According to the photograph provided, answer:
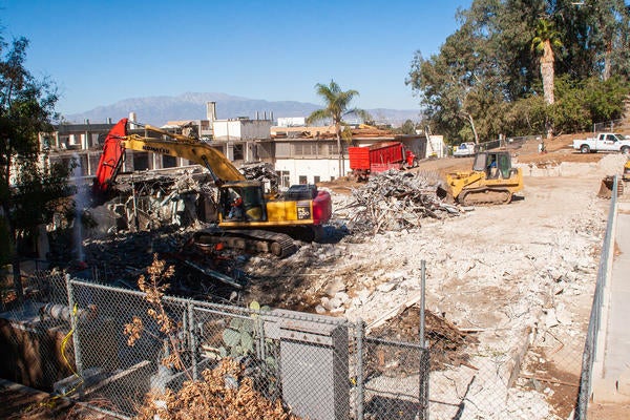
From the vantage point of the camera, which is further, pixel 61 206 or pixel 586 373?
pixel 61 206

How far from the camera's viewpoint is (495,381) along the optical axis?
8.38m

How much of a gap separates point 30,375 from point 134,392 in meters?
2.04

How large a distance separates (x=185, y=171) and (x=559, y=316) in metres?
19.0

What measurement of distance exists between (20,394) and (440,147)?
54675 mm

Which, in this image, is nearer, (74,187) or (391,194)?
(74,187)

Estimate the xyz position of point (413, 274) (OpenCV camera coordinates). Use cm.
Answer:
(240, 158, 1384)

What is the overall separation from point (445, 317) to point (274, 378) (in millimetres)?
5411

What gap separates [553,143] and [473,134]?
10.5 meters

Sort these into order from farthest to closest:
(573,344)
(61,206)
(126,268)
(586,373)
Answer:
(126,268) > (61,206) > (573,344) > (586,373)

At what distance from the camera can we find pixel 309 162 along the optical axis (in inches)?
1754

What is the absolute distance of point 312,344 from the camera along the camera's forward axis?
595 cm

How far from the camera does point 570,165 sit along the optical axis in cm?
3403

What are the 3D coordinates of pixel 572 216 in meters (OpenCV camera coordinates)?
(9.51, 0.25, 20.89)

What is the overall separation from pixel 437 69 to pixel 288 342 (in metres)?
51.9

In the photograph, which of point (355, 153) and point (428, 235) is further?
point (355, 153)

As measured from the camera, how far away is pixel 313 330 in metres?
5.93

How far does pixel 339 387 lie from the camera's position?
601 cm

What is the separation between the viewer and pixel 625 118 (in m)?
48.1

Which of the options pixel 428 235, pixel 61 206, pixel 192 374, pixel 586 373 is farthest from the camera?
pixel 428 235

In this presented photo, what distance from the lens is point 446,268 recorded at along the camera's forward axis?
47.2 feet

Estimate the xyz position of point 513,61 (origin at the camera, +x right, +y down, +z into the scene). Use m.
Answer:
(18.20, -13.59, 51.81)

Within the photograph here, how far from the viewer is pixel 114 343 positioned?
8062mm
